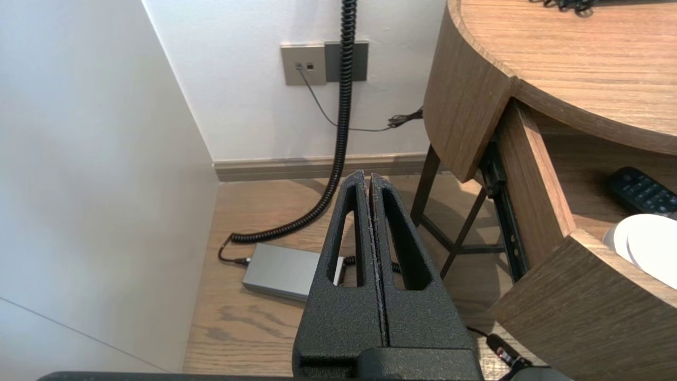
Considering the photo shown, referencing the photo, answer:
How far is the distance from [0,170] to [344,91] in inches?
20.33

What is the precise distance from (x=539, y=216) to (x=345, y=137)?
20.40 inches

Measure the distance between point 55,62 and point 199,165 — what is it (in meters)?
0.433

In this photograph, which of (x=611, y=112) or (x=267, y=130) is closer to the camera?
(x=611, y=112)

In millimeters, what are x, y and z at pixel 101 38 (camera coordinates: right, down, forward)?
(-323, -210, 462)

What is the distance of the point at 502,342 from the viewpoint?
2.158 ft

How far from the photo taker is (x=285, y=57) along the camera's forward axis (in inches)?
26.31

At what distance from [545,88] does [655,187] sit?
0.506 ft

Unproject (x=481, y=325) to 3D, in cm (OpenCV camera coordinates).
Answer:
(30.1, 27.9, 71.9)

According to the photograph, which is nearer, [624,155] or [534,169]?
[534,169]

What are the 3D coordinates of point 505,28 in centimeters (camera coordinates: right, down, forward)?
(17.4, -17.2, 35.6)

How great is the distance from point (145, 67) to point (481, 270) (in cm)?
80.1

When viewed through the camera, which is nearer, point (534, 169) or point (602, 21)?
point (534, 169)

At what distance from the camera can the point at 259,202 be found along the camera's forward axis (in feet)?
3.001

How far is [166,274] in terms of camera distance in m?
0.625

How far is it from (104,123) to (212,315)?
0.452 meters

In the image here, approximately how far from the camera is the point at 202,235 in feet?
2.649

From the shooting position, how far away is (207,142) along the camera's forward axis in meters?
0.844

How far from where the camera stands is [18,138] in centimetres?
33.2

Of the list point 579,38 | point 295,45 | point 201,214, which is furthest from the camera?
point 201,214

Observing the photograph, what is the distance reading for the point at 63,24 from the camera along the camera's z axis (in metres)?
0.395

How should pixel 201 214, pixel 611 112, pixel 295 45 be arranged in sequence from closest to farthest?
pixel 611 112 < pixel 295 45 < pixel 201 214

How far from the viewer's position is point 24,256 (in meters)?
0.335
